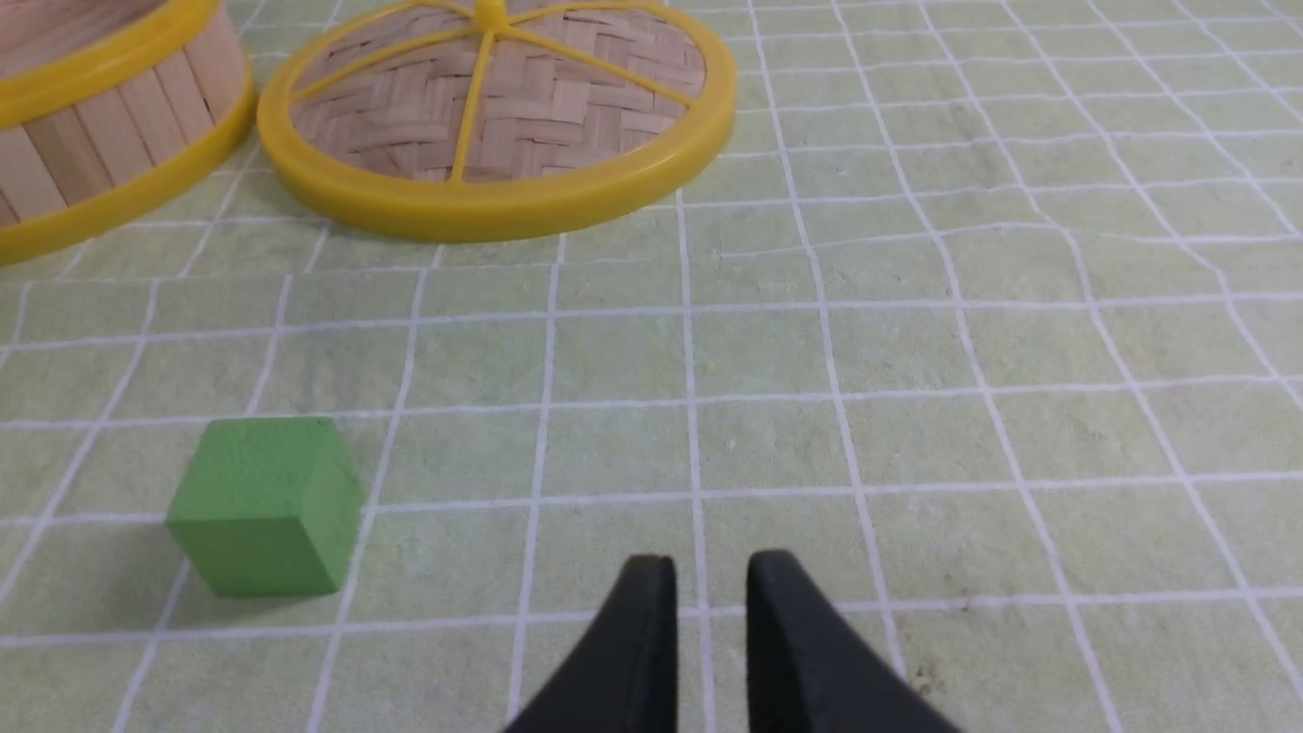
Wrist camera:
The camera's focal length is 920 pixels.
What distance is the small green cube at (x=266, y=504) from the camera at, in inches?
9 inches
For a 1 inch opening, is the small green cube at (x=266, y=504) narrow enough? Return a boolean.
false
